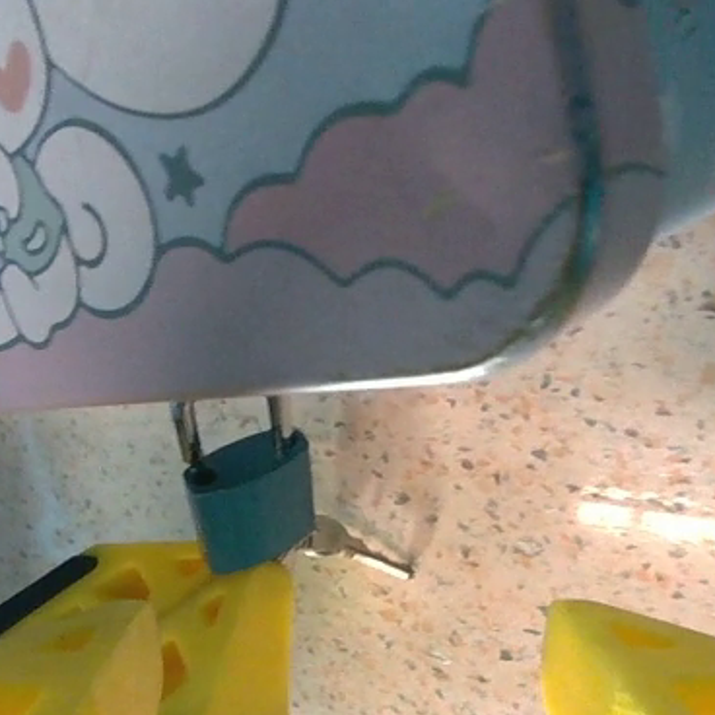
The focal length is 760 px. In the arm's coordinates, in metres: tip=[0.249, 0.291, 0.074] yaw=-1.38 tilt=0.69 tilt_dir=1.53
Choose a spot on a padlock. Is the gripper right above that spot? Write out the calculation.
Padlock: pixel (249, 496)
Where the gripper would land: (565, 460)
Offset right in the image ≈ -0.047 m
Offset up in the image ≈ -0.008 m
Image right, in the arm's axes = (cos(yaw), sin(yaw)) = (cos(-1.38), sin(-1.38)) = (0.190, -0.982)
Image up, in the arm's axes = (-sin(yaw), cos(yaw)) = (0.982, 0.190)
Move = offset right × image right + offset up × image up = -0.047 × (0.190, -0.982) + (-0.008) × (0.982, 0.190) = (-0.017, 0.045) m
New position = tip + move = (0.249, 0.291) + (-0.017, 0.045) = (0.232, 0.336) m
Length of the move = √((-0.017)² + 0.045²) = 0.048 m
Lined up (within 0.02 m)? 0.048 ≥ 0.02, so no
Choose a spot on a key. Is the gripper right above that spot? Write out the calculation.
Key: pixel (360, 554)
Where the gripper would land: (565, 460)
Offset right in the image ≈ -0.048 m
Offset up in the image ≈ -0.039 m
Image right, in the arm's axes = (cos(yaw), sin(yaw)) = (cos(-1.38), sin(-1.38)) = (0.190, -0.982)
Image up, in the arm's axes = (-sin(yaw), cos(yaw)) = (0.982, 0.190)
Move = offset right × image right + offset up × image up = -0.048 × (0.190, -0.982) + (-0.039) × (0.982, 0.190) = (-0.047, 0.040) m
New position = tip + move = (0.249, 0.291) + (-0.047, 0.040) = (0.202, 0.331) m
Length of the move = √((-0.047)² + 0.040²) = 0.062 m
Lined up (within 0.02 m)? 0.062 ≥ 0.02, so no
